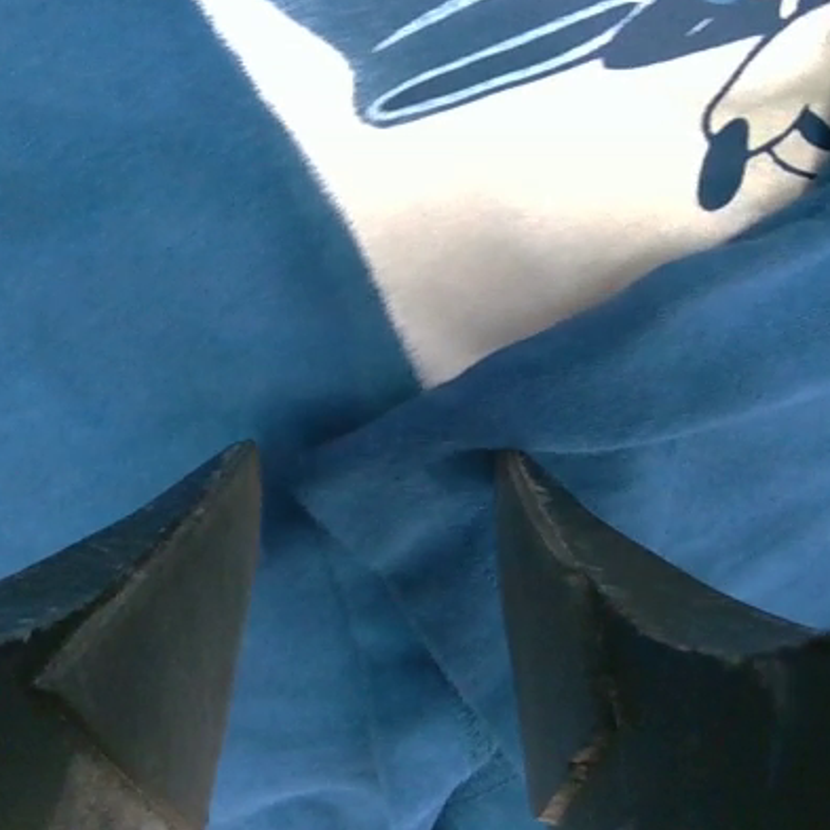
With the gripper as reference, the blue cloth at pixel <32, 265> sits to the left.
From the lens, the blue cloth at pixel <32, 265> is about 13.8 centimetres away.
